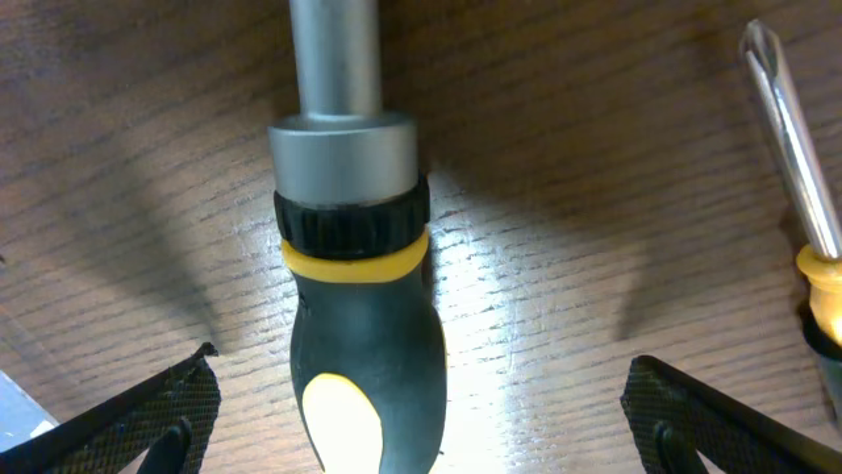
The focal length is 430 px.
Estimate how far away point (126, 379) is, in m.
0.10
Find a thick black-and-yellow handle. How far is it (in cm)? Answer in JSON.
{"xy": [366, 357], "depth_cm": 6.6}
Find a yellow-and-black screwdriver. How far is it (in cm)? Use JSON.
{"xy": [351, 196], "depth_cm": 5.7}
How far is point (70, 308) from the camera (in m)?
0.09
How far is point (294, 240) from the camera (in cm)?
6.1
